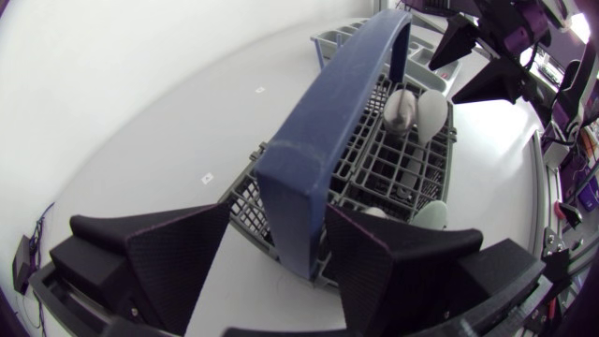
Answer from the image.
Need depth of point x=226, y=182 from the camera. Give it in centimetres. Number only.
30.3
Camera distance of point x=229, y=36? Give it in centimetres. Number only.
59.7
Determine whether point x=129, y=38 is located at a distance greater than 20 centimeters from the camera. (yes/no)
Yes.
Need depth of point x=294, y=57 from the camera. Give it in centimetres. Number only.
54.3
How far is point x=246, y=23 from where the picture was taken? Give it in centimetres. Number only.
61.5
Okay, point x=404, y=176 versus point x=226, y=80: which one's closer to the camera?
point x=404, y=176
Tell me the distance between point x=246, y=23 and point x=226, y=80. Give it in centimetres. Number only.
27.7
